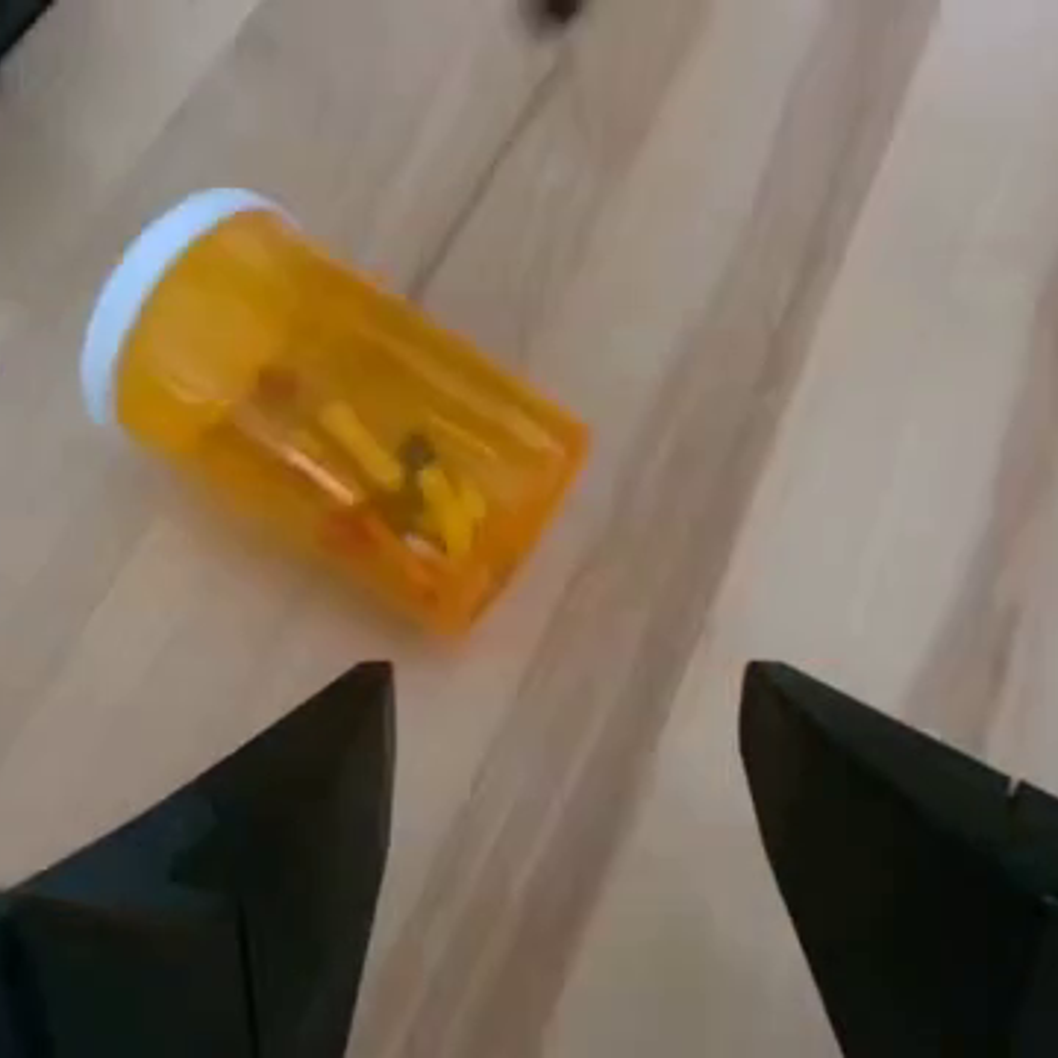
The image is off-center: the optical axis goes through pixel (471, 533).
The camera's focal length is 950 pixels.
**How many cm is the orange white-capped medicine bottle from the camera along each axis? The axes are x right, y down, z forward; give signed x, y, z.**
(-3.1, -2.5, 14.2)

